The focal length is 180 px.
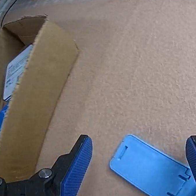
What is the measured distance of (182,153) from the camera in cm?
12.3

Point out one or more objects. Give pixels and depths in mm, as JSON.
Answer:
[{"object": "flat plastic stand", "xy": [152, 176], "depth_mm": 126}]

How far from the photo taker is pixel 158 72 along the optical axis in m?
0.154

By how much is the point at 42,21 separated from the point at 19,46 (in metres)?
0.143

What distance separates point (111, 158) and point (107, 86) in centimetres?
7.1

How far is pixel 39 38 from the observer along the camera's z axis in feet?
0.525

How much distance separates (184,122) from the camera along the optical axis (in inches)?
5.09

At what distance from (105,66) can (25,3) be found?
38.9cm

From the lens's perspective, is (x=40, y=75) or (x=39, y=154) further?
(x=39, y=154)

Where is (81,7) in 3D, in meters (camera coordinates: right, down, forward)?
(-0.031, -0.140, 0.255)

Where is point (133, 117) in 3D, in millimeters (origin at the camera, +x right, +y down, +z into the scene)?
(31, 18, 155)

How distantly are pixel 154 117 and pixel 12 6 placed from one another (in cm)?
57.7

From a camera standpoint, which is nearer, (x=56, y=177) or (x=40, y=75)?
(x=56, y=177)

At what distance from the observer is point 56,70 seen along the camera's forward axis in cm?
19.3

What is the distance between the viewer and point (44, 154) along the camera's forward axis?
0.200m

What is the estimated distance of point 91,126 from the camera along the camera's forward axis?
17.6 cm

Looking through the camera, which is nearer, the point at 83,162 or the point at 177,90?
the point at 83,162

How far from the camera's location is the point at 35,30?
0.225m
